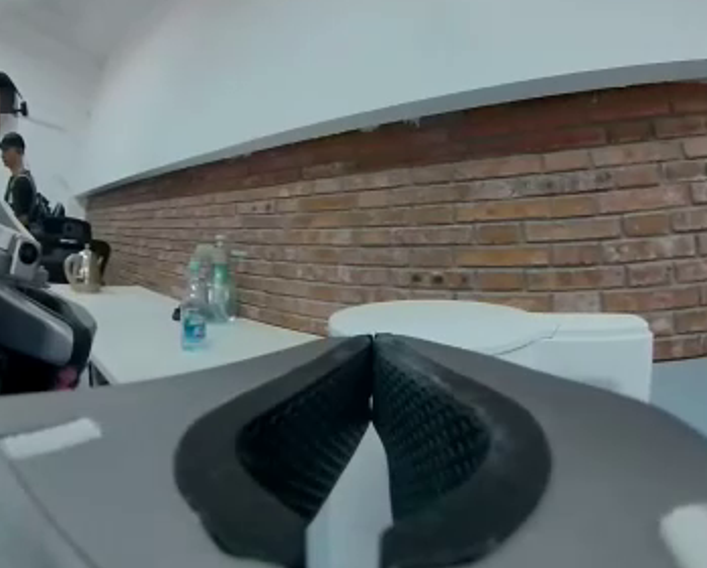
<question>camera to point [505, 114] distance pls</question>
<answer>662 millimeters</answer>
<question>In terms of depth, which comes first from the camera: point [104, 124] or point [165, 207]?</question>
<answer>Point [165, 207]</answer>
<question>How far away does point [146, 321] sit from the point where this was shot?</question>
<answer>997 millimeters</answer>
<question>Pick the farther one: point [304, 45] or point [231, 116].</question>
<answer>Point [231, 116]</answer>
<question>What's the depth of point [545, 21] in this frame?</question>
<answer>457 millimeters</answer>
